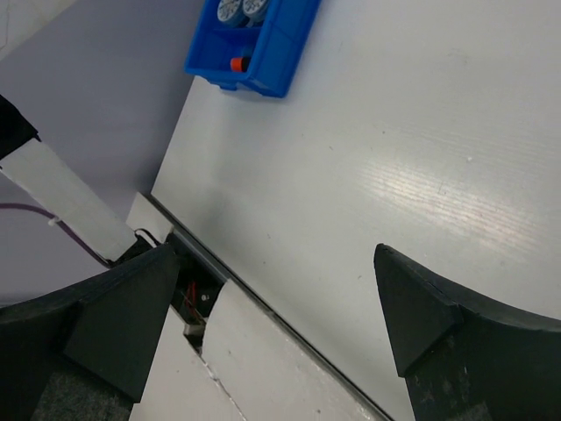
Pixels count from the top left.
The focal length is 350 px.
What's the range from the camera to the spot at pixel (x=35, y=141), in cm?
40 cm
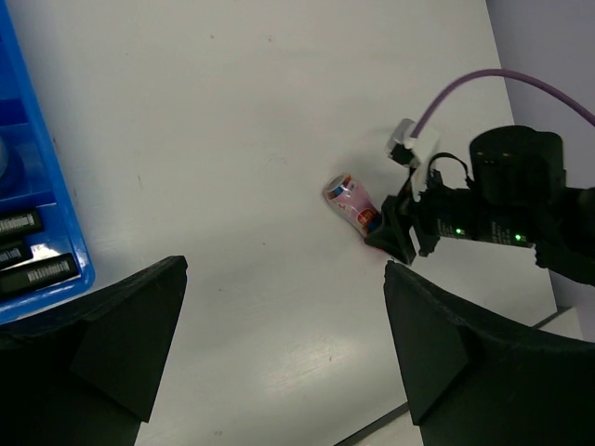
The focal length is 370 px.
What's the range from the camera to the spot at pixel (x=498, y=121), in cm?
72 cm
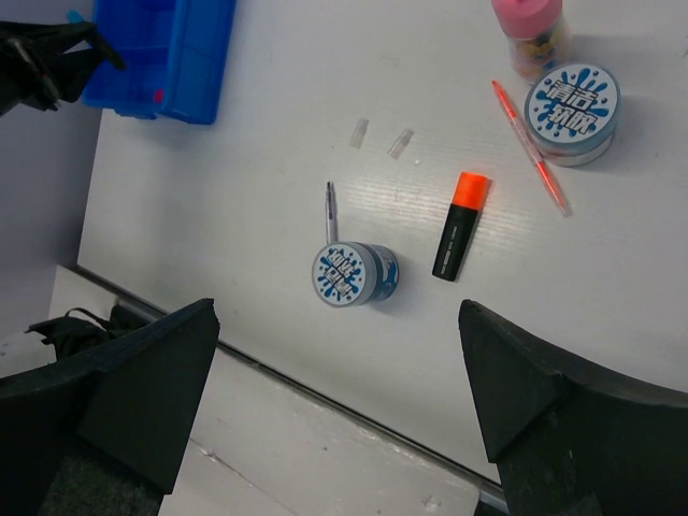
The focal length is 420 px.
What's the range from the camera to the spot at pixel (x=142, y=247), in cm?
67 cm
